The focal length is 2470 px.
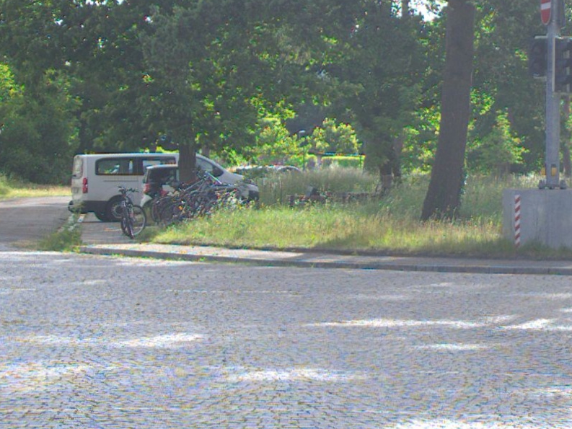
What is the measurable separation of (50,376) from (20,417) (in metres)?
2.57

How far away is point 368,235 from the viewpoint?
1628 inches

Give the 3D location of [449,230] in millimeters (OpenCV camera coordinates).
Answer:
(2711, 258, 41092)

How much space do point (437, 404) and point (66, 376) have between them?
2.97 m

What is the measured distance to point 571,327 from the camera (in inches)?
922

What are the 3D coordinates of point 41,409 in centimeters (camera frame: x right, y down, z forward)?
(-151, 120, 1533)

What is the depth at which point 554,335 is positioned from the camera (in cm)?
2234

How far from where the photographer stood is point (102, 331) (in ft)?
71.6

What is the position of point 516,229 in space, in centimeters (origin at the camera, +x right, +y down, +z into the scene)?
(427, 28, 4581)

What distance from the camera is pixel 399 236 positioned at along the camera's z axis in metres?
40.7

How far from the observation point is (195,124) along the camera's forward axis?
5905cm

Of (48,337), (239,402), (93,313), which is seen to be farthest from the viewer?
(93,313)

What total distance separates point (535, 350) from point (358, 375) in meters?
2.98

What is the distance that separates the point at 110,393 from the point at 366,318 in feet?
27.2

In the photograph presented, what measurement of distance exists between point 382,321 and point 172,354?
5054 millimetres

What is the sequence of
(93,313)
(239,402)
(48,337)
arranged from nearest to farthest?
(239,402) → (48,337) → (93,313)

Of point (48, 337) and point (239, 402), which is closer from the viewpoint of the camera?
point (239, 402)

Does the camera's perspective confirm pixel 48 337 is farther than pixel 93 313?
No

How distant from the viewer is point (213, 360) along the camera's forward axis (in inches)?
741

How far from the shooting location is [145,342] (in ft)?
66.5

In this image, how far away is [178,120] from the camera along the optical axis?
58.6m

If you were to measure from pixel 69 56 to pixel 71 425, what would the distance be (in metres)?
43.5
